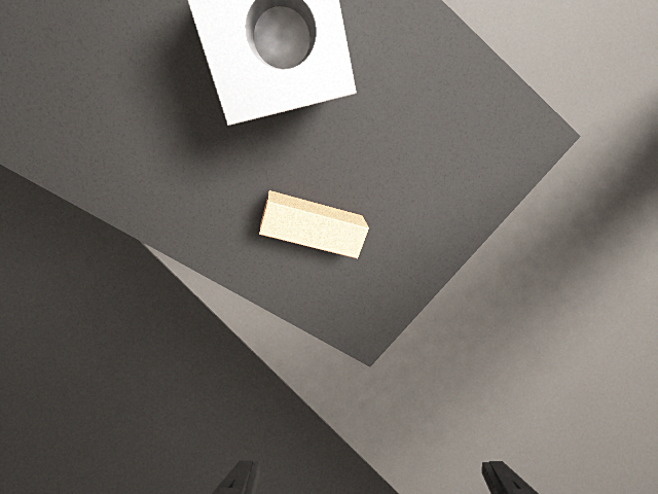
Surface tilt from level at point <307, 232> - 0°
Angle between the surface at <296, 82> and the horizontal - 0°
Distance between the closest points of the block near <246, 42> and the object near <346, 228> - 2.2 inches
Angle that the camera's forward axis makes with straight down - 24°
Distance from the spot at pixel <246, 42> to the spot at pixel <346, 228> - 5.1 inches
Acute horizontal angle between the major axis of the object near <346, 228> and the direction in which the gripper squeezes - 18°
